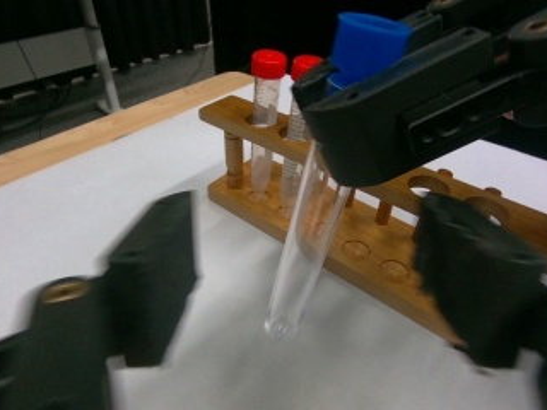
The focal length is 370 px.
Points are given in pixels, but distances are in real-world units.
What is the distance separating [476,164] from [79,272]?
1.219ft

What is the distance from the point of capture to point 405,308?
234mm

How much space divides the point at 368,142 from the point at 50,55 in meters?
1.775

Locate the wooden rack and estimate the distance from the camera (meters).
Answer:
(387, 231), 0.277 meters

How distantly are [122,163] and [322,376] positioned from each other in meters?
0.273

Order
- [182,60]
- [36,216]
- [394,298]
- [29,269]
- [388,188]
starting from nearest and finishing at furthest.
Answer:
1. [388,188]
2. [394,298]
3. [29,269]
4. [36,216]
5. [182,60]

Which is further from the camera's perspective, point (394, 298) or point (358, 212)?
point (358, 212)

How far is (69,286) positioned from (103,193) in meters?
0.283

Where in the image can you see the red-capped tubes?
[267, 105]

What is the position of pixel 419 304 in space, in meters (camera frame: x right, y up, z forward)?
(0.090, -0.061, 0.227)

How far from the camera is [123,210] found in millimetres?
311

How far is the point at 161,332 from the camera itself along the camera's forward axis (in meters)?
0.077

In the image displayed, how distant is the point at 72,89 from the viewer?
196.0cm

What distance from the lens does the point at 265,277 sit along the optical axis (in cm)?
25.9

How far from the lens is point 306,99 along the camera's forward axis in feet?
0.319

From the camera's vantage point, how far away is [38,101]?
6.057 feet

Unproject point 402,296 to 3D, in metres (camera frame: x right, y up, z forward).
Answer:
(0.081, -0.057, 0.232)

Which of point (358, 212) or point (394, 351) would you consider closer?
point (394, 351)

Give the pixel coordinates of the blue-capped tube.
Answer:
(311, 212)

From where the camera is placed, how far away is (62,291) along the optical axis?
0.220 ft
